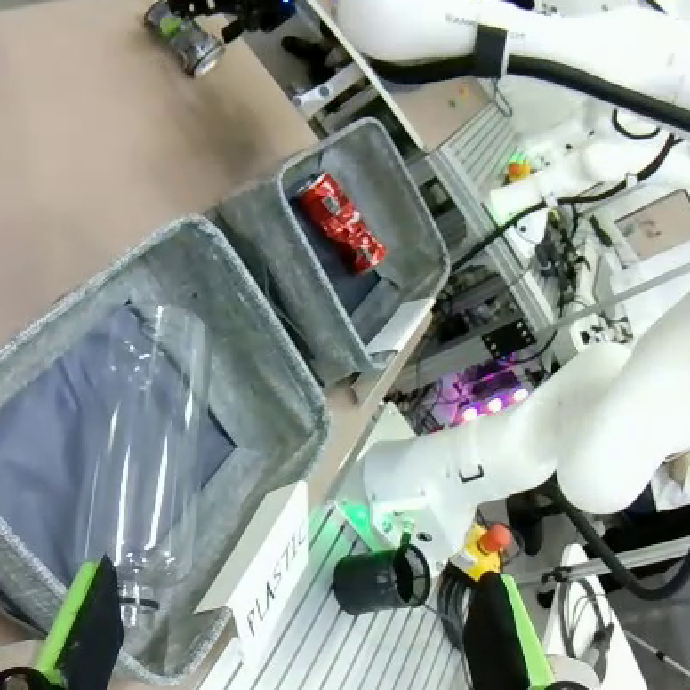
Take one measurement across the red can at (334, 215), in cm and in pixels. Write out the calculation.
Physical size ~ 12.8 cm
Endpoints: (310, 181), (371, 267)
Size in pixels = sqrt((371 - 310)**2 + (267 - 181)**2) = 105 px
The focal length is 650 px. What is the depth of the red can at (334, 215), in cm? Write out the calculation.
Depth = focal length * physical size / size in pixels = 650 * 12.8 / 105 = 79.2 cm
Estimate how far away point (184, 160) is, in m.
0.647
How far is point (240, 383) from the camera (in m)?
0.556
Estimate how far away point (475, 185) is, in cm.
169.9
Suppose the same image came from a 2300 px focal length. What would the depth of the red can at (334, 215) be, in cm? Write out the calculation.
Depth = focal length * physical size / size in pixels = 2300 * 12.8 / 105 = 280.4 cm
